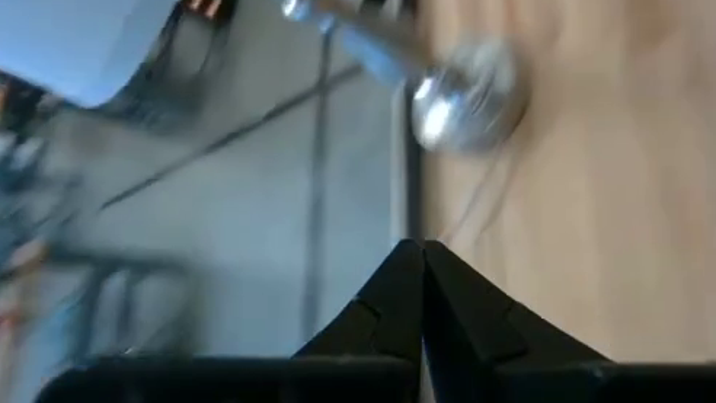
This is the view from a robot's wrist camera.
Tell me how far into the scene the spot at pixel (496, 127) sits, measured from the camera. Report lengths in m. Format: JSON
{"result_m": 0.47}
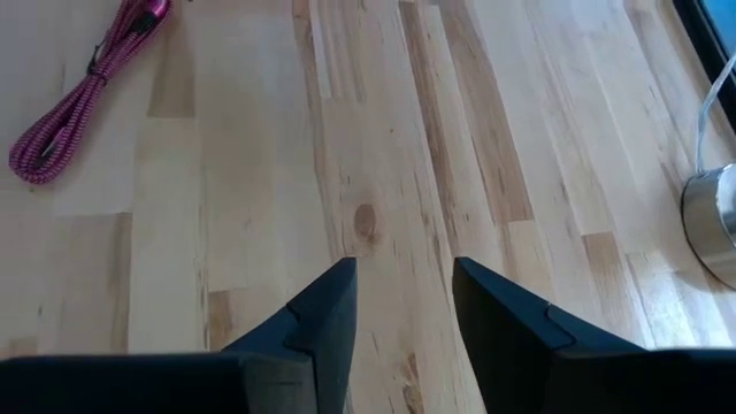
Tell me how far into the scene the spot at pixel (626, 52) sits, measured from the camera. Report lengths in m. Format: JSON
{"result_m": 0.44}
